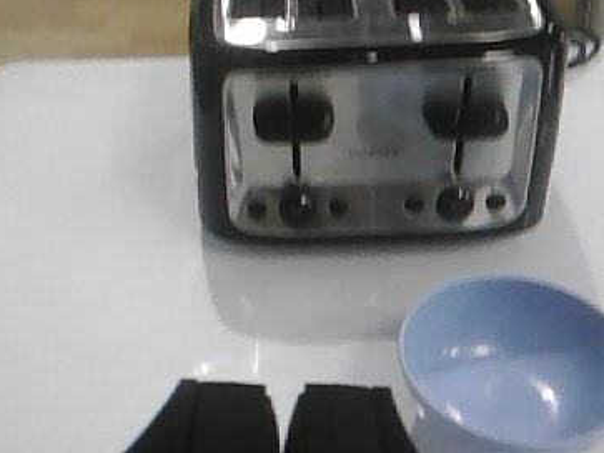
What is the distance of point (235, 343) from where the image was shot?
0.559 metres

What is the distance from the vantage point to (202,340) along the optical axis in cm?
56.3

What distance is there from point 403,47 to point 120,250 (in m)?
0.271

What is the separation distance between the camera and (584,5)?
1.228 meters

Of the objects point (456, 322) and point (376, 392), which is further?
point (456, 322)

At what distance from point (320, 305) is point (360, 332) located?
0.126 ft

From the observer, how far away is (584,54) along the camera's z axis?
85.3cm

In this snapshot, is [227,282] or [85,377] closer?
[85,377]

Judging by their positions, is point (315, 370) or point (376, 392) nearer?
point (376, 392)

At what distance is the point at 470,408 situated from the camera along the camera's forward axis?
0.509m

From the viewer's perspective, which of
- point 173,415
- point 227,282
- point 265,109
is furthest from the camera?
point 227,282

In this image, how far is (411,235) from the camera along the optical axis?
61.5 centimetres

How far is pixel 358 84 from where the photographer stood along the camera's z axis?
541 millimetres

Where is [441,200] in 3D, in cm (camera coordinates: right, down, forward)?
(10.2, -1.9, 59.7)

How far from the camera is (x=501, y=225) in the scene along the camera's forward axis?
60.9 cm

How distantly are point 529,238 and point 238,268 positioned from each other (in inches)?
8.92

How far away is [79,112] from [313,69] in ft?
1.164

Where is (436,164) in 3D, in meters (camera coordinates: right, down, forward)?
(0.096, -0.044, 0.585)

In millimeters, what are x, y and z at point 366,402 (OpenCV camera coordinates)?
(9, 24, 111)

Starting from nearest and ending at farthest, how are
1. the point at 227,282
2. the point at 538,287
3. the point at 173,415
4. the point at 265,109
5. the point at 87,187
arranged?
the point at 173,415 < the point at 538,287 < the point at 265,109 < the point at 227,282 < the point at 87,187

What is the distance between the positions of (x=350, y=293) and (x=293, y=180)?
0.092 metres

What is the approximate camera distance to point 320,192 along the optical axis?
23.50 inches

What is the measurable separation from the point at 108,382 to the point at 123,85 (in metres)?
0.402
